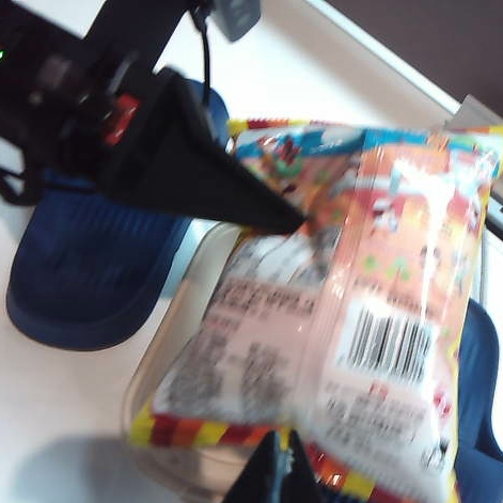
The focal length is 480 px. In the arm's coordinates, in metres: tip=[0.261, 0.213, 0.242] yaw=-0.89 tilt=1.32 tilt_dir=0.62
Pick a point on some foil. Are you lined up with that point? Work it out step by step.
Foil: pixel (398, 256)
Where the gripper would land, going straight down: below the image
Error right in the image ≈ 0.044 m
Error up in the image ≈ 0.091 m
Image right, in the arm's axes = (cos(yaw), sin(yaw)) = (cos(-0.89), sin(-0.89)) = (0.629, -0.777)
Image up, in the arm's axes = (-sin(yaw), cos(yaw)) = (0.777, 0.629)
Move = error right · image right + error up · image up = 0.044 · (0.629, -0.777) + 0.091 · (0.777, 0.629) = (0.098, 0.023) m
Goal = tip + move = (0.261, 0.213) + (0.098, 0.023) = (0.359, 0.236) m
Distance to move = √(0.098² + 0.023²) = 0.101 m
Lined up (within 0.02 m)? 0.101 ≥ 0.02, so no
